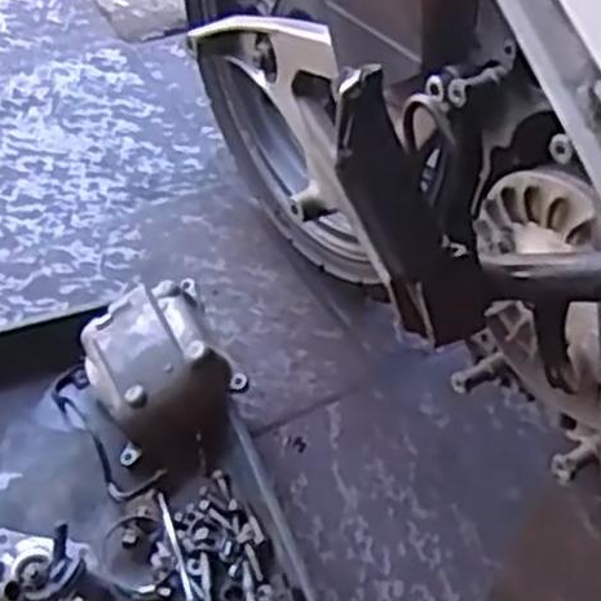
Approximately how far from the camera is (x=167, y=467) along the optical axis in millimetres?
816

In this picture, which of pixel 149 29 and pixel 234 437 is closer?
pixel 234 437

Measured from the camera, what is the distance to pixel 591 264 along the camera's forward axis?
0.373 meters

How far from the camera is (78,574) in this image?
0.683 m

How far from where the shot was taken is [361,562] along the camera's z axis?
78.9 centimetres

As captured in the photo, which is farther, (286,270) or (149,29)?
(149,29)

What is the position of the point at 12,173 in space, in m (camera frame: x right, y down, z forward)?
(-0.314, -0.138, 1.035)

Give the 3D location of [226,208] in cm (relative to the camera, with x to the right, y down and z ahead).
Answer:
(-7.9, -9.8, 102.9)

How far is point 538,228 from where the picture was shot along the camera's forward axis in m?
0.562

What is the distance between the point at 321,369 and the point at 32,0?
68.4 cm

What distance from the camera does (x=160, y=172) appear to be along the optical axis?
1058 millimetres

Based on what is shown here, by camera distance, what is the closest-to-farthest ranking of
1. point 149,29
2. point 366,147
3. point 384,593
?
1. point 366,147
2. point 384,593
3. point 149,29

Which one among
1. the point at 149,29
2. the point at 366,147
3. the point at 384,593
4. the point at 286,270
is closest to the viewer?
the point at 366,147

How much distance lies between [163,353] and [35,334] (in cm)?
14.4

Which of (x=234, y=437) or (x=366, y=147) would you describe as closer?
(x=366, y=147)

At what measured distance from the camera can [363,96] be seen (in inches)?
14.60

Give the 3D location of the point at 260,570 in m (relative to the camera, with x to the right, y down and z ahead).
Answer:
(-0.032, 0.208, 0.759)

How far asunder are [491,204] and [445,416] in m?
0.338

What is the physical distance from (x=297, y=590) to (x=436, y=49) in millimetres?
397

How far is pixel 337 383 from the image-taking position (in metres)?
0.898

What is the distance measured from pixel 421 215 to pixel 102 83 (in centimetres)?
84.4

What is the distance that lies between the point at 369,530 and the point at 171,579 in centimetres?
16.8

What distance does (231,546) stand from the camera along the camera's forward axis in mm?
772
